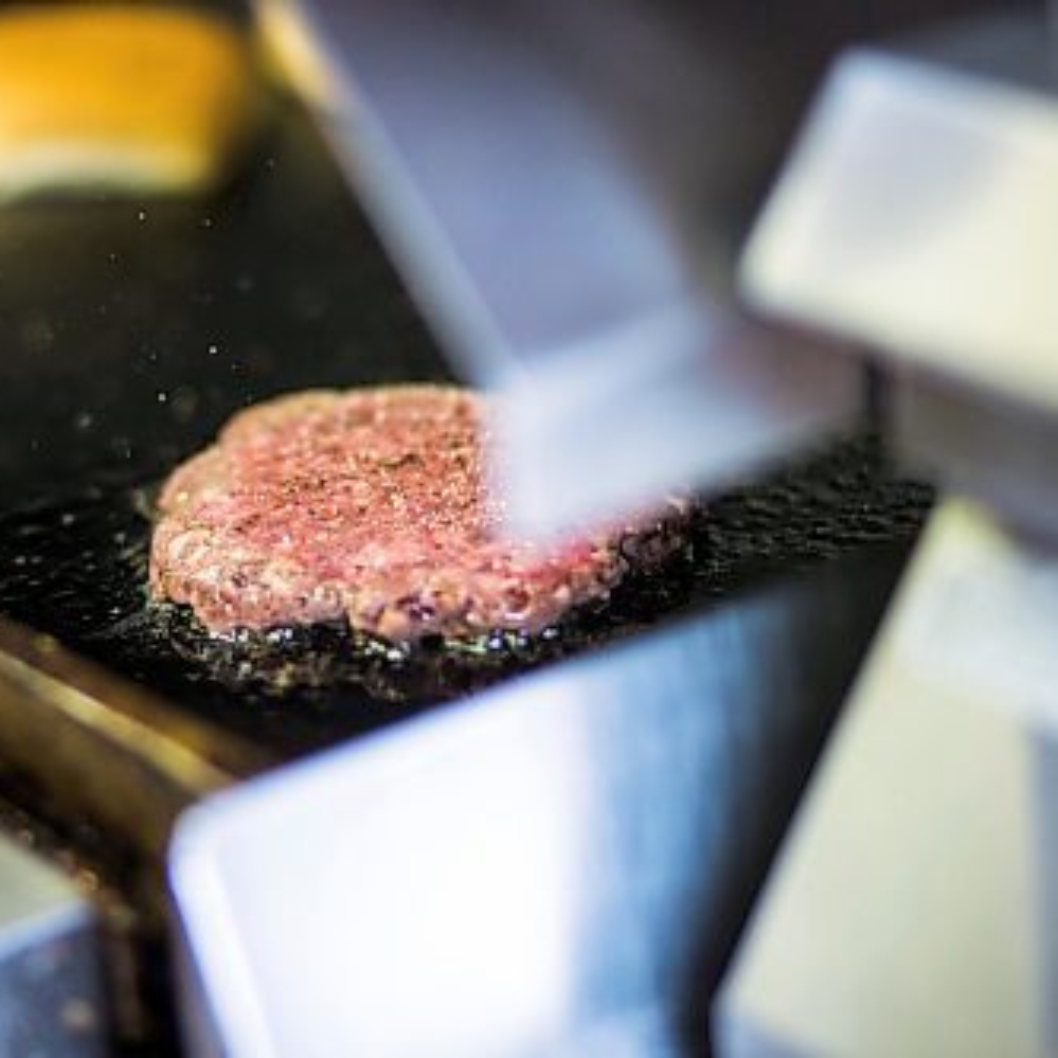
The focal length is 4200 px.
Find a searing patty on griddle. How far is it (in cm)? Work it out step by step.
Location: (373, 525)
Endpoints: (163, 506), (671, 551)
Size in the image = √((671 - 163)² + (551 - 506)²) = 510 px
Physical size ≈ 10.3 cm
Depth = focal length × physical size / size in the image = 4200 × 10.3 / 510 = 84.8 cm
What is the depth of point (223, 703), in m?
0.81
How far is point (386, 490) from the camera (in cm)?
86.2
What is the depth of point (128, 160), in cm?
111.9
